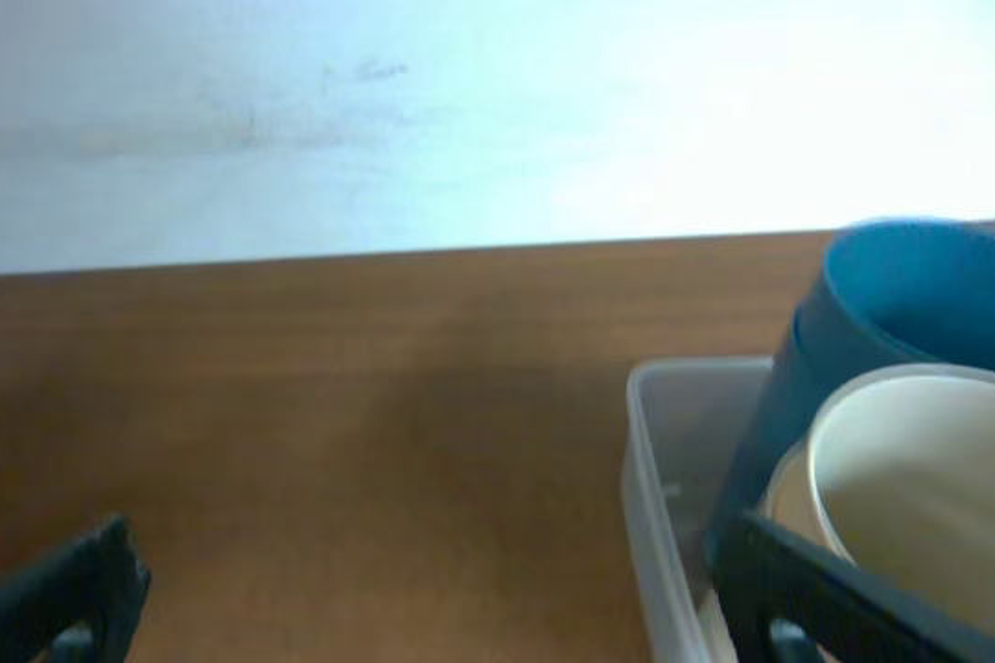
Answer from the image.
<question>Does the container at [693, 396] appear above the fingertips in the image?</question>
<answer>Yes.</answer>
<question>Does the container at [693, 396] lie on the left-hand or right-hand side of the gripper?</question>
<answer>Relative to my fingers, the container at [693, 396] is on my right.</answer>
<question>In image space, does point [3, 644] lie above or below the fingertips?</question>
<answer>In the frame, point [3, 644] is below the fingertips.</answer>
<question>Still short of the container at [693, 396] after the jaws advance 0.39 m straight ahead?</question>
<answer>no</answer>
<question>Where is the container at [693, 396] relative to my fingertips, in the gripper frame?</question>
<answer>Using the gripper's own axes, the move from the fingertips to the container at [693, 396] is 0.145 m to the right, 0.107 m down and 0.214 m forward.</answer>
